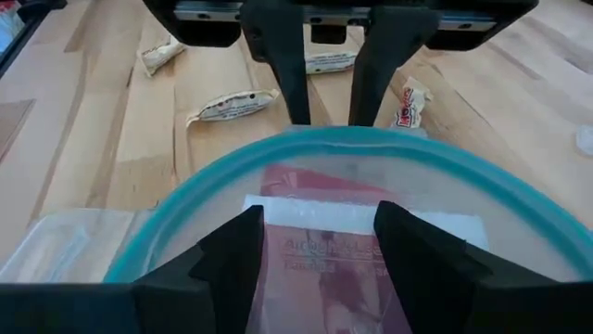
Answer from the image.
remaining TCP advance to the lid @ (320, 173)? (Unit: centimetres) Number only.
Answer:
2.4
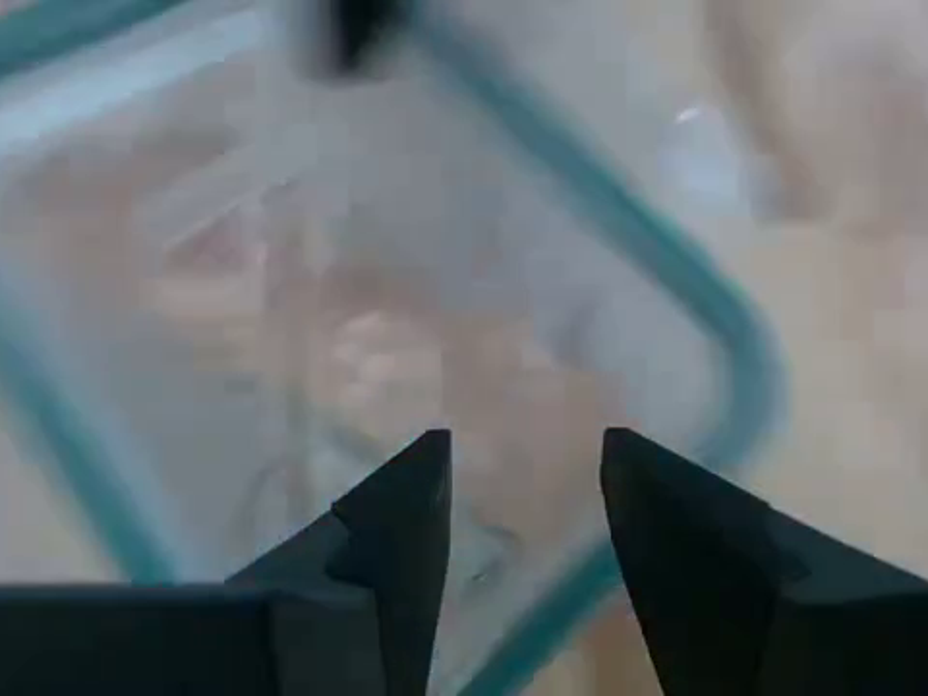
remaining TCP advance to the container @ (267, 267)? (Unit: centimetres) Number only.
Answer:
9.2
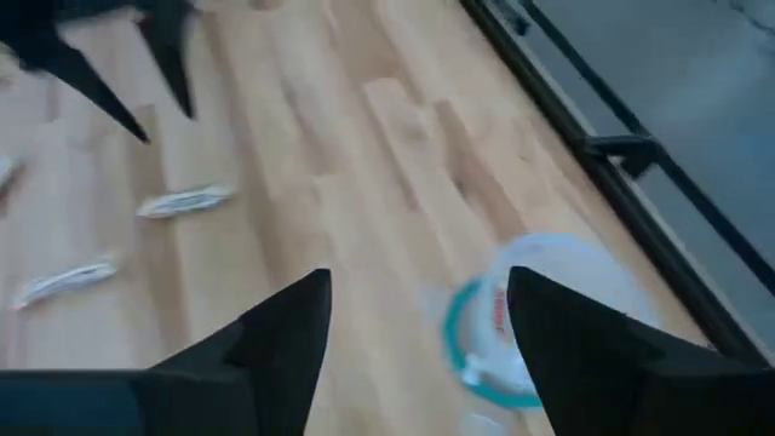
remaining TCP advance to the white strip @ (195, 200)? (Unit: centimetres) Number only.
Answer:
24.2
